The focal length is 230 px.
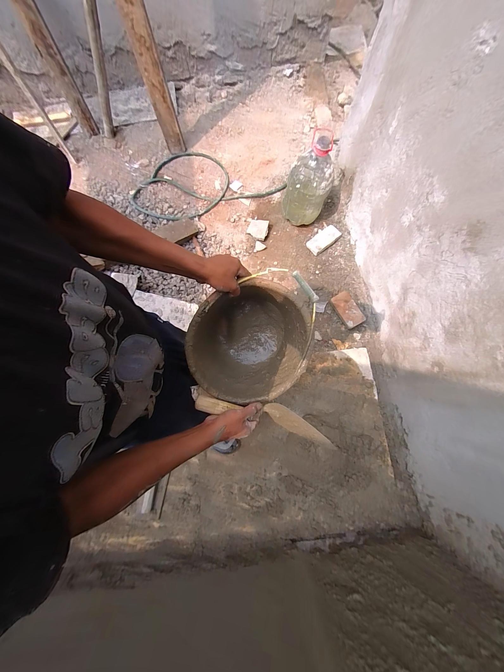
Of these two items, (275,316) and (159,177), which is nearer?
(275,316)

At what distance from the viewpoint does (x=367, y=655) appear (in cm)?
57.3

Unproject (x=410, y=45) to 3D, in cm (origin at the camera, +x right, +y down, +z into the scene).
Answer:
(49.5, -90.8, 71.9)

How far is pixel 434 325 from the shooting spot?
0.81 metres

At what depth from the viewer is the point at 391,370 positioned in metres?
1.10

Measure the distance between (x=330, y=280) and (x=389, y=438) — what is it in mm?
886

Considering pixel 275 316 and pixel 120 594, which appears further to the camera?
pixel 120 594

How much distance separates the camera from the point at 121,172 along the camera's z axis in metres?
1.49

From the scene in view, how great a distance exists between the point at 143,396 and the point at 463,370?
2.954 ft

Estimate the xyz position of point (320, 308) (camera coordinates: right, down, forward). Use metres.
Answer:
(0.391, -0.155, 1.319)

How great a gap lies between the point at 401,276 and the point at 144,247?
986mm

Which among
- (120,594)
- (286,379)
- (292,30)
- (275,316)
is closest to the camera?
(286,379)

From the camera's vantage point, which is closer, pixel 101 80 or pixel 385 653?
pixel 385 653

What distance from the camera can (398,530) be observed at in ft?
3.32

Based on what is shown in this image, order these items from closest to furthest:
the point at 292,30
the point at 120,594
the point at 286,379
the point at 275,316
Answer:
the point at 286,379 < the point at 275,316 < the point at 120,594 < the point at 292,30

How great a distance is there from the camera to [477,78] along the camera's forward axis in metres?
0.56

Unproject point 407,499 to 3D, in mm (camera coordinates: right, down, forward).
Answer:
(708, 746, 1050)

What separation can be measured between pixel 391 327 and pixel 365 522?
2.939 ft

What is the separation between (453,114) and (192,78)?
1631 mm

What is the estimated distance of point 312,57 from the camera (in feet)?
4.71

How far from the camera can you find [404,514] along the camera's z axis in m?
1.04

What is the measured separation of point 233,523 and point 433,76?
1785mm

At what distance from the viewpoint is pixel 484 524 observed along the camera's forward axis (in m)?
0.70
